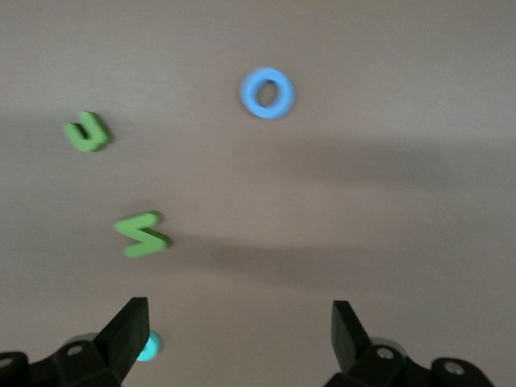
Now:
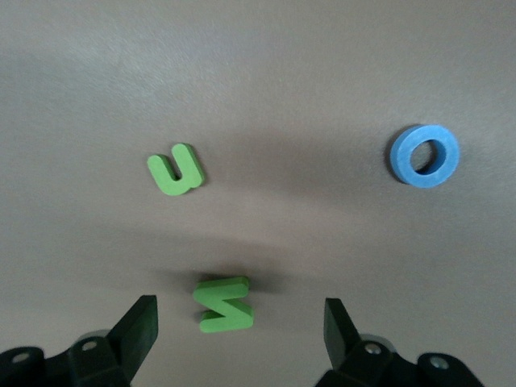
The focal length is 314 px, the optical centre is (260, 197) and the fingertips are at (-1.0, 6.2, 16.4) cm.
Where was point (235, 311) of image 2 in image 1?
[150, 237]
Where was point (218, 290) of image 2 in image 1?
[131, 220]
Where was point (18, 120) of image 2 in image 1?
out of view
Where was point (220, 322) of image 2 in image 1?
[140, 248]
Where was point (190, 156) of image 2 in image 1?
[96, 122]
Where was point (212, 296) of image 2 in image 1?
[129, 226]
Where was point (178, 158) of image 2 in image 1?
[86, 123]
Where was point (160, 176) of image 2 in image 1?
[72, 137]
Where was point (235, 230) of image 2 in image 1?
[139, 173]
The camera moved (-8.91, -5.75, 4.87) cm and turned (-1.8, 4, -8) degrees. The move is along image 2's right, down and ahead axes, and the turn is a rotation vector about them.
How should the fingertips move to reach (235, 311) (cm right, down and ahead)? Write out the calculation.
In image 1: (150, 237)
Lens distortion: small
Without the rotation = (150, 237) rotated by (1.8, -4, 8) degrees = (121, 210)
Shift in x = 121 − 235 = -114 px
Pixels from centre = 121 − 260 = -139 px
Depth = (focal length × move right − pixels from centre × move ahead) ÷ shift = (314 × (-8.91) − (-139) × 4.87) ÷ (-114) = (-2797.74 − (-676.93)) ÷ (-114) = -2120.81 ÷ (-114) = 18.6 cm
Right of the camera = (x − centre x) × depth ÷ focal length = (235 − 260) × 18.6 ÷ 314 = -1.5 cm
Down from the camera = (y − centre y) × depth ÷ focal length = (311 − 197) × 18.6 ÷ 314 = 6.8 cm
Offset = (right, down, depth) − fingertips = (-1.5, 6.8, 18.6) − (-1.0, 6.2, 16.4) = (-0.5, 0.6, 2.2) cm
If I closed now, would that point be between the fingertips? no
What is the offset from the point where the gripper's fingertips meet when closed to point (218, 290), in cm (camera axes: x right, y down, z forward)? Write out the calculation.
In image 1: (131, 220)
Lens distortion: small
Without the rotation = (131, 220) rotated by (1.8, -4, 8) degrees = (103, 190)
Shift in x = 103 − 218 = -115 px
Pixels from centre = 103 − 260 = -157 px
Depth = (focal length × move right − pixels from centre × move ahead) ÷ shift = (314 × (-8.91) − (-157) × 4.87) ÷ (-115) = (-2797.74 − (-764.59)) ÷ (-115) = -2033.15 ÷ (-115) = 17.7 cm
Right of the camera = (x − centre x) × depth ÷ focal length = (218 − 260) × 17.7 ÷ 314 = -2.4 cm
Down from the camera = (y − centre y) × depth ÷ focal length = (290 − 197) × 17.7 ÷ 314 = 5.2 cm
Offset = (right, down, depth) − fingertips = (-2.4, 5.2, 17.7) − (-1.0, 6.2, 16.4) = (-1.4, -1.0, 1.3) cm
If I closed now, would that point be between the fingertips? maybe
